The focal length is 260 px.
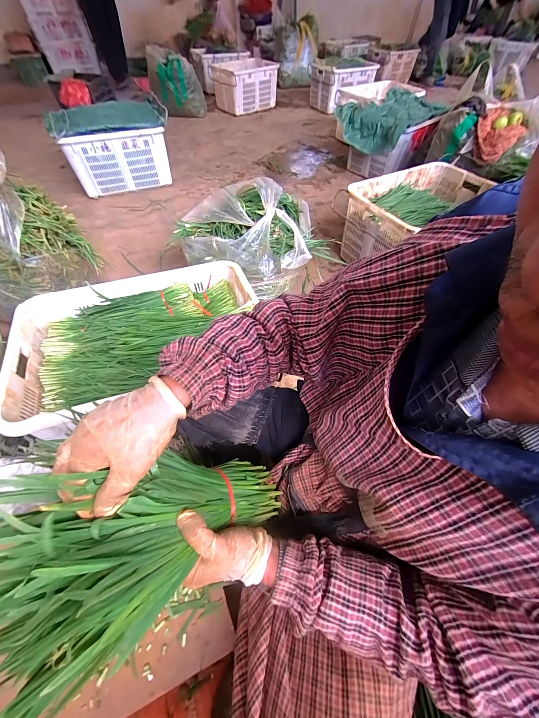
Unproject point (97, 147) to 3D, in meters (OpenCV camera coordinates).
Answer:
(-0.892, -1.101, 1.375)

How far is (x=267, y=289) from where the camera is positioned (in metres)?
0.98

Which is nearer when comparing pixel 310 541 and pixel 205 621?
pixel 310 541

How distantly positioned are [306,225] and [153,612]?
1.06m

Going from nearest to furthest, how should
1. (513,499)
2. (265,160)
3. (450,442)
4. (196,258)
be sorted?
(513,499)
(450,442)
(196,258)
(265,160)

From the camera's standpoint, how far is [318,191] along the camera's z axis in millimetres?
1724

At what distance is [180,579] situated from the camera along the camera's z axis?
0.831ft

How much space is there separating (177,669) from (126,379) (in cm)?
49.1

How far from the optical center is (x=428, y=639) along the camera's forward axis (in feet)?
0.80

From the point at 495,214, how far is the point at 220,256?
2.768 ft

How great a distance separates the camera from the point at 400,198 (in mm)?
1130

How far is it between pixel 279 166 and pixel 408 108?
824mm

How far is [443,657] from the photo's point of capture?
0.772ft

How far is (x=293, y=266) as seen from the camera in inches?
35.54

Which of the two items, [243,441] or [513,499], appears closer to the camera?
[513,499]

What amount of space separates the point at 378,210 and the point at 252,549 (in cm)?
116.2

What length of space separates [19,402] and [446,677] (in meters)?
0.80

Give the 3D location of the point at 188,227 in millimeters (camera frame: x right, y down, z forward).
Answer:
(-299, -487, 981)

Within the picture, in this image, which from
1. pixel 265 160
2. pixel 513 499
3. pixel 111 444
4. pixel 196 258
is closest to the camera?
pixel 513 499

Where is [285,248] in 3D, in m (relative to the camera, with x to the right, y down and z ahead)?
(0.055, -0.383, 0.920)

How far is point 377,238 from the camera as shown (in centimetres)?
108.5

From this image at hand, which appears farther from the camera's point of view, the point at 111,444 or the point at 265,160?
the point at 265,160

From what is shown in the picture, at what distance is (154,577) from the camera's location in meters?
0.23
